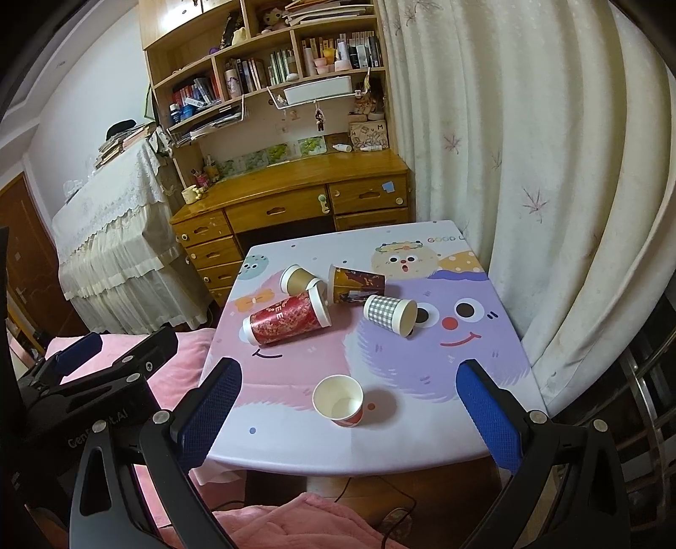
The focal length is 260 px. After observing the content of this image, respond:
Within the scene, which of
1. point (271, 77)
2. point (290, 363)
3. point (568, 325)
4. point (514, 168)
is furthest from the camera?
point (271, 77)

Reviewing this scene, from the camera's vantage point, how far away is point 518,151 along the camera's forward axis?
419 millimetres

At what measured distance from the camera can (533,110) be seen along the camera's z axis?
0.312 metres

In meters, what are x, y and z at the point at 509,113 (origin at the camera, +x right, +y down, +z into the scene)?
(0.353, -0.378, 0.394)

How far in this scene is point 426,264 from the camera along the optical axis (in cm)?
83.8

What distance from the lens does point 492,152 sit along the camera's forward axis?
54.5cm

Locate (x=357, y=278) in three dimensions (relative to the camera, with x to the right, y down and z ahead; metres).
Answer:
(0.027, -0.023, 0.689)

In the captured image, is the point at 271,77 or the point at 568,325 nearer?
the point at 568,325

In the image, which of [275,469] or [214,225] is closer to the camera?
[275,469]

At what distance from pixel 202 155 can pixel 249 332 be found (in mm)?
1968

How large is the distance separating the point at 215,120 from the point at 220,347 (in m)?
1.667

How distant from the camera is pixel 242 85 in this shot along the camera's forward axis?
4.210ft

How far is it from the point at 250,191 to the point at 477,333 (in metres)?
1.448

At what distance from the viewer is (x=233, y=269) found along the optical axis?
1718mm

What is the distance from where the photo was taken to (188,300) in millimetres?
1732

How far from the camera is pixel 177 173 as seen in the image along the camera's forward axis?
1603 mm

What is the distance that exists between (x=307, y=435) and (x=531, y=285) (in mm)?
591

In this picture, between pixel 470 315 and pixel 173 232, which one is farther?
pixel 173 232

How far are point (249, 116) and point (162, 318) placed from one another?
70.64 inches

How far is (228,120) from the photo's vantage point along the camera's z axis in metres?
1.411

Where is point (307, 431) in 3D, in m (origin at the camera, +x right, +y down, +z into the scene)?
(-0.082, 0.298, 0.477)

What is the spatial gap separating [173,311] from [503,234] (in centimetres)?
219.6

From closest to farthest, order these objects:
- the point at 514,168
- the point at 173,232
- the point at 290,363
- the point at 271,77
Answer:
the point at 514,168
the point at 290,363
the point at 271,77
the point at 173,232
